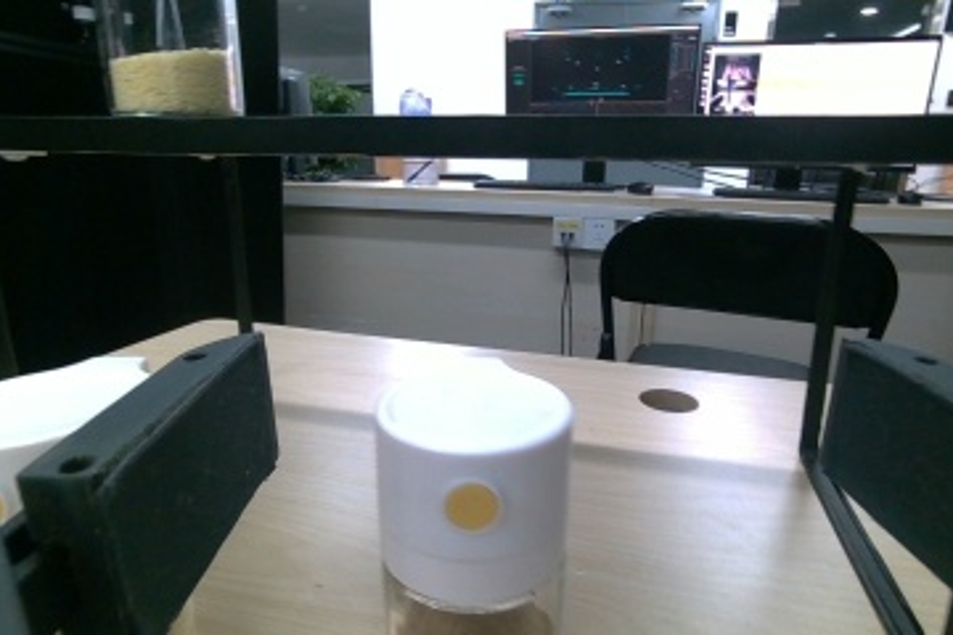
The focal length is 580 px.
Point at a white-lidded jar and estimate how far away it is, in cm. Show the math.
Location: (472, 419)
Edge pixels: (379, 497), (567, 497)
Size in pixels = 567 - 379 = 188 px
Actual size: about 5.4 cm
Distance from the camera = focal length * actual size / size in pixels = 580 * 5.4 / 188 = 16.7 cm
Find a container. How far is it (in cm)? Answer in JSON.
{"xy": [165, 38], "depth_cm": 25.1}
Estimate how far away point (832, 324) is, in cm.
37.9
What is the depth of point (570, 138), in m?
0.21
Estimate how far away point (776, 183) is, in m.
1.73
